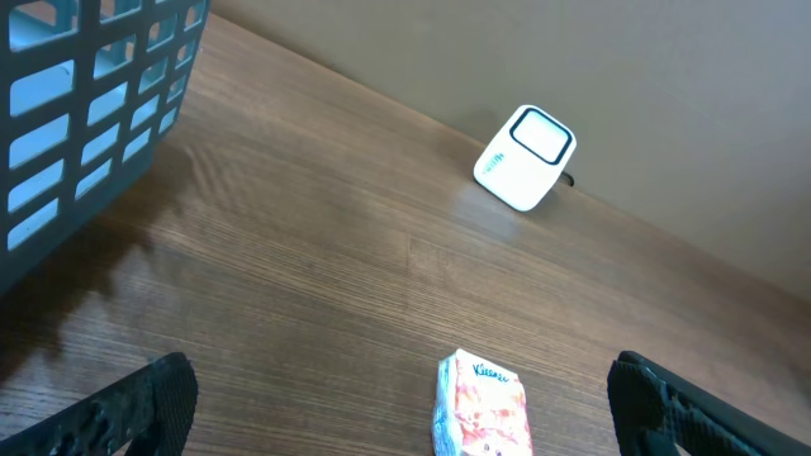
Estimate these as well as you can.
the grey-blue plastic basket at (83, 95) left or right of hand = left
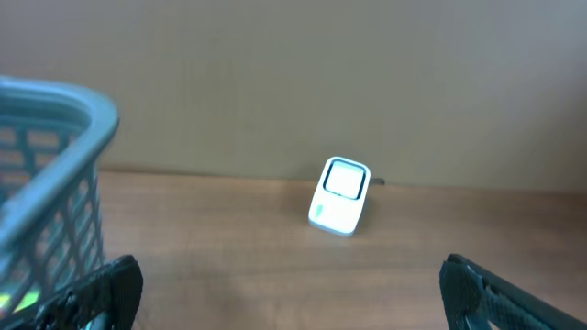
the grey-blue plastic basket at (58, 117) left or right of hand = left
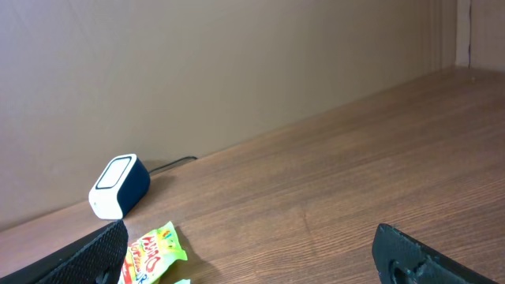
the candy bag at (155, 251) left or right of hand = left
